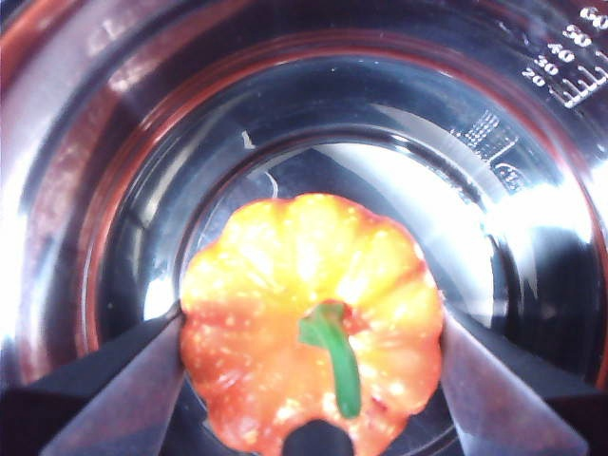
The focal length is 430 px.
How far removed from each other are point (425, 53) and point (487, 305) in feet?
0.34

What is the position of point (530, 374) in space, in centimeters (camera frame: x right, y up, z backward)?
(4.5, -3.0, -8.8)

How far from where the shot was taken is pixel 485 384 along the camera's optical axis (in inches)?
3.96

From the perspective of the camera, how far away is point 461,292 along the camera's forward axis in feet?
0.61

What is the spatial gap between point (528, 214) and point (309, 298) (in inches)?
4.05

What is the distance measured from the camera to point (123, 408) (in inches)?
3.65

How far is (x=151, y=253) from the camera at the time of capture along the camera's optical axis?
0.17 m

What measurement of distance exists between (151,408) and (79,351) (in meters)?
0.06

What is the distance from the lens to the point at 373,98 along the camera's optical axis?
0.540 ft

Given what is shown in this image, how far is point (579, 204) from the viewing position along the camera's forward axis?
0.15m

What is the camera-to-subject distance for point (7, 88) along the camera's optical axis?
0.11 meters

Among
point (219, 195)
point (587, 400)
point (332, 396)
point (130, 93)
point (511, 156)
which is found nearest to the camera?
point (587, 400)

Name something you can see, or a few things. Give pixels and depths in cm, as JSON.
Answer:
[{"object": "curved green stem", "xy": [335, 357], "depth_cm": 9.1}, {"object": "small orange-red toy pumpkin", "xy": [310, 313], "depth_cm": 10.3}]

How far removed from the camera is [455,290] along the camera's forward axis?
185mm

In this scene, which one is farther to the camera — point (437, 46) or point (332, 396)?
point (437, 46)

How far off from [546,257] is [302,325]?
0.11 metres

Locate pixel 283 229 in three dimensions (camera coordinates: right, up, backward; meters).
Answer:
(-0.007, -0.001, -0.112)

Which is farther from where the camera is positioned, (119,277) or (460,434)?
(119,277)
